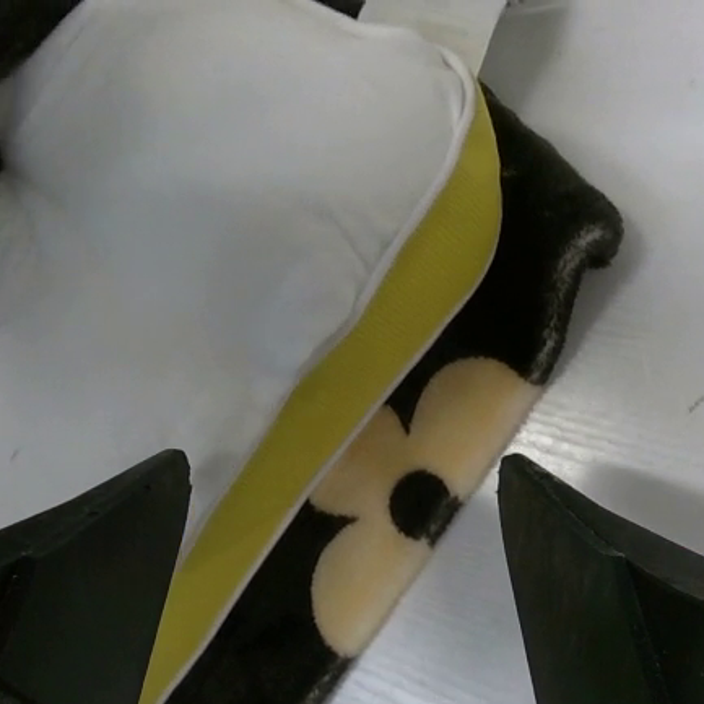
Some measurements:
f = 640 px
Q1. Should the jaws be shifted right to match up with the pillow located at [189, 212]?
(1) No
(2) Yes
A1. 1

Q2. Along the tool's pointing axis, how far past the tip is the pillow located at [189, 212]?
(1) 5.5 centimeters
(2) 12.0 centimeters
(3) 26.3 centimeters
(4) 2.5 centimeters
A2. 1

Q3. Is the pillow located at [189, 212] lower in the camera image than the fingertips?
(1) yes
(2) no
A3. 2

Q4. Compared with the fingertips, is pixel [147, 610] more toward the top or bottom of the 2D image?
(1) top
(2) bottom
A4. 2

